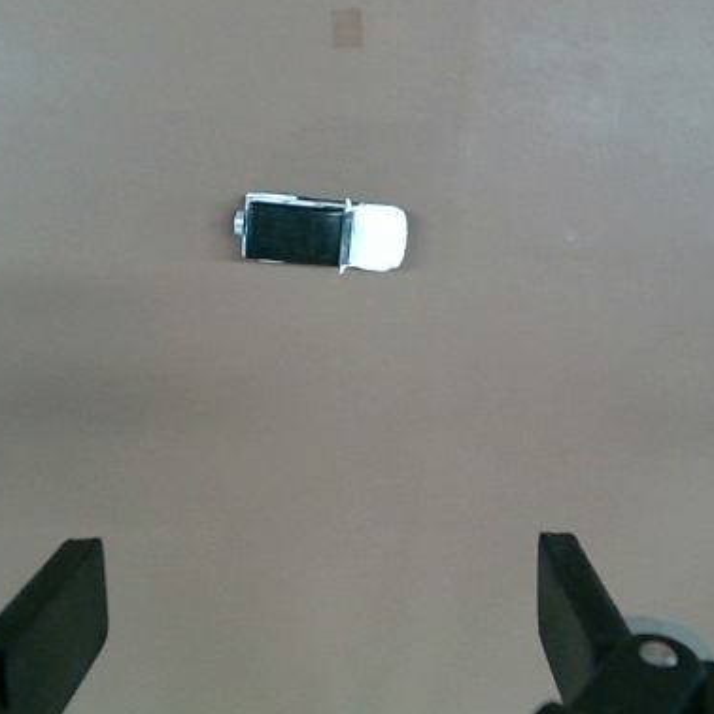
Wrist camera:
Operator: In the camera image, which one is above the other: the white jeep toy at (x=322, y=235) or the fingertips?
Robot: The white jeep toy at (x=322, y=235).
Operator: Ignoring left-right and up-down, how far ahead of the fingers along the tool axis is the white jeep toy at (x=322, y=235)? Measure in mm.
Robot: Roughly 385 millimetres.
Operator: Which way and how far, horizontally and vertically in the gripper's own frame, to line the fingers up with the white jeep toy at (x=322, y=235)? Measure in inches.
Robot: Left: 1.1 inches; up: 2.2 inches.
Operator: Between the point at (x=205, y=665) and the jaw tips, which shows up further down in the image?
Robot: The point at (x=205, y=665).
